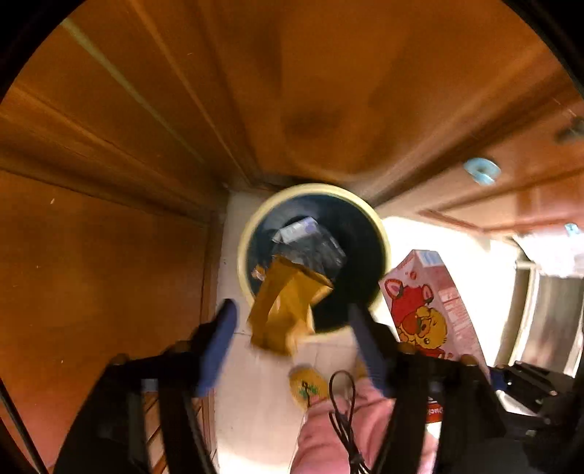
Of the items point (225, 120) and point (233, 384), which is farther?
point (233, 384)

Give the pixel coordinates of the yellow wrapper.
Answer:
[287, 306]

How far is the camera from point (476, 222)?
0.396 m

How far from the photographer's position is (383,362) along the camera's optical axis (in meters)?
0.079

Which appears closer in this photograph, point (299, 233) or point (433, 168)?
point (433, 168)

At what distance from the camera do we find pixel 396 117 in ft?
0.513

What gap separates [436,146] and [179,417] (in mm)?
266

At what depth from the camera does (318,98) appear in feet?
0.527

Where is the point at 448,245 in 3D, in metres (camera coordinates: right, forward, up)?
(0.464, 0.541, 0.005)

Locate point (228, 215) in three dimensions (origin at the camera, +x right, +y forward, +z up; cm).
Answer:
(-14.9, 53.3, 7.7)

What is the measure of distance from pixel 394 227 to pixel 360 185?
0.806 ft

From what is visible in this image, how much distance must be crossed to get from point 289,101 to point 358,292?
1.142ft

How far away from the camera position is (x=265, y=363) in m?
0.541

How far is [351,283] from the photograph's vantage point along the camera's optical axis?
45.2 cm

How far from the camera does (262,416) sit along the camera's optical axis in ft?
1.748

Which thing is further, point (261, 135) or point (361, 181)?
point (361, 181)

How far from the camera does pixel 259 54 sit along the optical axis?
0.374ft

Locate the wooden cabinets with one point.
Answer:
[110, 146]

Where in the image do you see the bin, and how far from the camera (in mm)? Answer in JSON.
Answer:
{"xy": [313, 255], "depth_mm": 483}

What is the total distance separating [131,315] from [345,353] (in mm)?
528
